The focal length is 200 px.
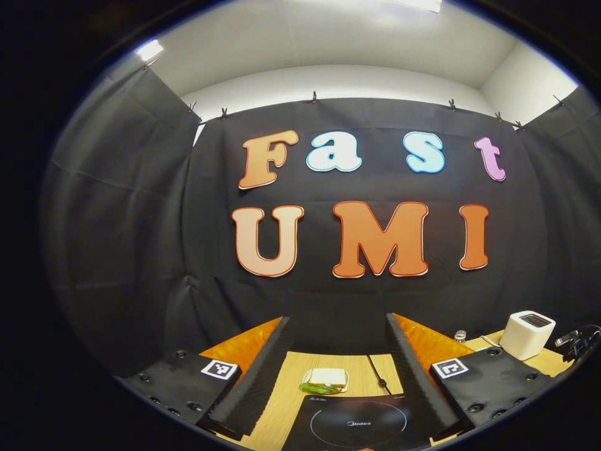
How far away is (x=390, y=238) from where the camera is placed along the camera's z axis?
2.080 ft

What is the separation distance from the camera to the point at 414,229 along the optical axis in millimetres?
614

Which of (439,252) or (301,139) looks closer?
(439,252)

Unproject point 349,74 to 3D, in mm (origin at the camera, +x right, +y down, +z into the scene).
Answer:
(384, -1685, 1385)

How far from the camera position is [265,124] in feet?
3.094

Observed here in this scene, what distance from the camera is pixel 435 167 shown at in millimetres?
639

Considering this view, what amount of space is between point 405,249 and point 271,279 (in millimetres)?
507

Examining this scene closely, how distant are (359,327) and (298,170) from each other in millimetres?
745

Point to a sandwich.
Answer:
[325,378]

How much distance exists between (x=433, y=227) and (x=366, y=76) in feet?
5.939

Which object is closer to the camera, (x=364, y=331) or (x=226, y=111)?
(x=364, y=331)

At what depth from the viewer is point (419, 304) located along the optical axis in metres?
0.581

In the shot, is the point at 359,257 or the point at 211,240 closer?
the point at 359,257

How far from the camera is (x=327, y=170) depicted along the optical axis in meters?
0.760

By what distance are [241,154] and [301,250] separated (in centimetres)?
61.6

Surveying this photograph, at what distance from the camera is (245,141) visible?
93.7 cm

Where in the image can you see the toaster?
(528, 333)

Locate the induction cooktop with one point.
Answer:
(359, 422)

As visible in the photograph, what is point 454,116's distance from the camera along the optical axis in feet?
2.198

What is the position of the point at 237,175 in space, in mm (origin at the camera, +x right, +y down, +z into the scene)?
(-300, -263, 879)
